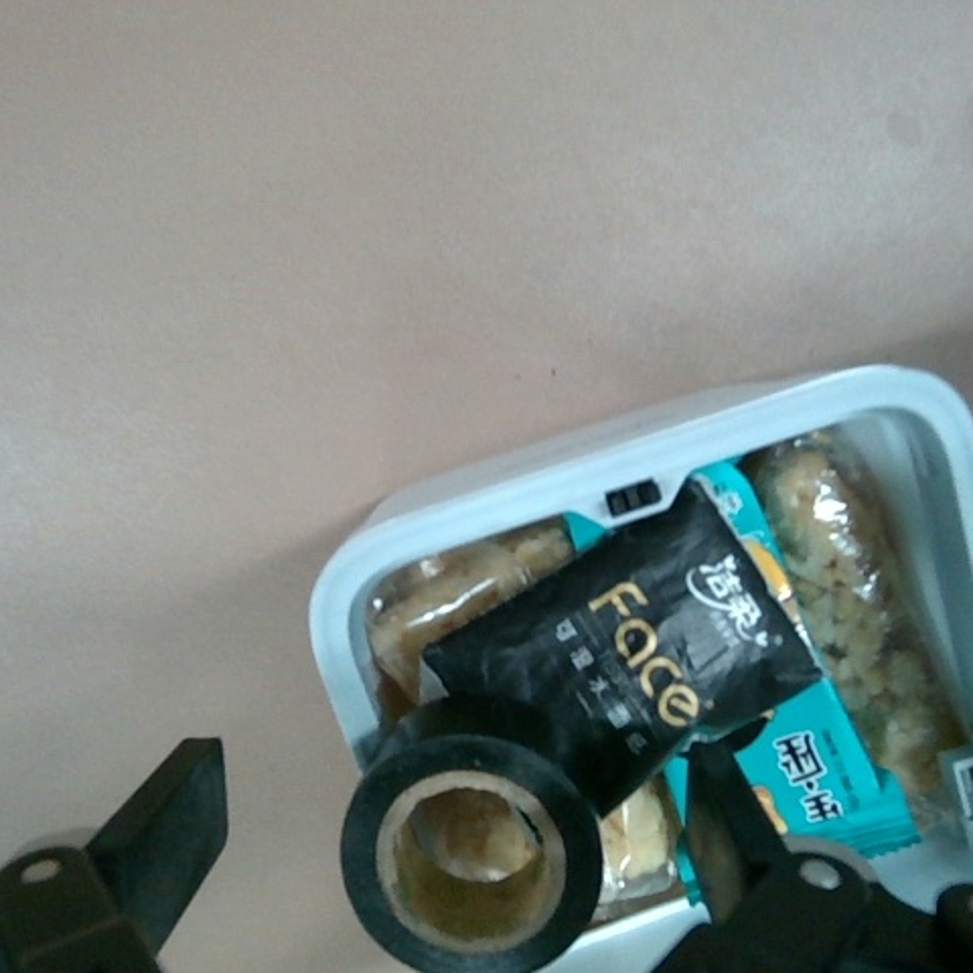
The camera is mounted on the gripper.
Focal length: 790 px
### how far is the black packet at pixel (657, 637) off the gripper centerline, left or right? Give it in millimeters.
Should be 43 mm to the right.

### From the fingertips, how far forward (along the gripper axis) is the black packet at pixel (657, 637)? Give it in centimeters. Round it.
About 1 cm along the axis.

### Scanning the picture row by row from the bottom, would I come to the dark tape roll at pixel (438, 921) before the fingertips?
Yes.

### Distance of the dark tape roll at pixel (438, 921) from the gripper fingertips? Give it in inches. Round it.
Distance is 1 in.

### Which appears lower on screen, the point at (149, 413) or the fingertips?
The fingertips are lower in the photo.

